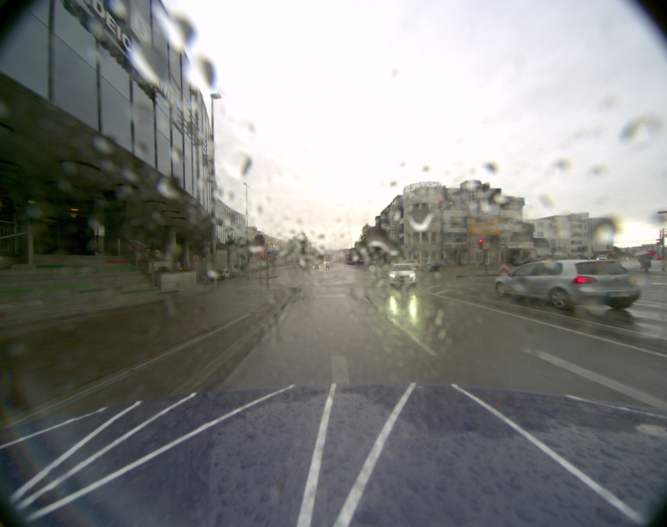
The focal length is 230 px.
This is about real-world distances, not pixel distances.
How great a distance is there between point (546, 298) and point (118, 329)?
12417mm

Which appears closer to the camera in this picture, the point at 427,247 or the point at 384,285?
the point at 384,285

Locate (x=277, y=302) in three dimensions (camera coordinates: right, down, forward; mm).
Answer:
(-2420, 1562, 9943)

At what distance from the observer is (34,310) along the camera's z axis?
21.4 ft

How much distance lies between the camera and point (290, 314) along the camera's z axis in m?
8.04

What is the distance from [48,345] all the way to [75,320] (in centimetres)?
253

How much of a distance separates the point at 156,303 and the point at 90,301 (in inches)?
73.1

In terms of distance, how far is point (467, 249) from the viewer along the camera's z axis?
168 feet

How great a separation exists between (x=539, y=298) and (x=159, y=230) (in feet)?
93.6

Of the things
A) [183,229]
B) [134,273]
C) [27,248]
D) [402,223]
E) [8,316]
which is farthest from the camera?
[402,223]

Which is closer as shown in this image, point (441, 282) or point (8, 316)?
point (8, 316)

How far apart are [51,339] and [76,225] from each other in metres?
12.1

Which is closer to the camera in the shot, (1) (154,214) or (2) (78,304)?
(2) (78,304)

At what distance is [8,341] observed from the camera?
5.08m

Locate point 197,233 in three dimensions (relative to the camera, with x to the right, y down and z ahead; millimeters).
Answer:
(-14976, -3561, 25614)

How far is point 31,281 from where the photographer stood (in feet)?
23.6

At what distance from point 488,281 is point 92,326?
59.3 ft

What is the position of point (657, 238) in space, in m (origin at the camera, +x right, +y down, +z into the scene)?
(27.89, -2.41, 20.24)

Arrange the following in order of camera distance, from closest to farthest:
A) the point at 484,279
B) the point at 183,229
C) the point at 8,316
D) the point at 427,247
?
the point at 8,316 → the point at 484,279 → the point at 183,229 → the point at 427,247

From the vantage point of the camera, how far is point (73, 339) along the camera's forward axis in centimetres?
529

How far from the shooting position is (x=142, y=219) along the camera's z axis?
1740 cm

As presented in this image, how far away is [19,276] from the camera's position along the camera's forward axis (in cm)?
717

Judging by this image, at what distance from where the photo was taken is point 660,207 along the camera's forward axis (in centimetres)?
2505
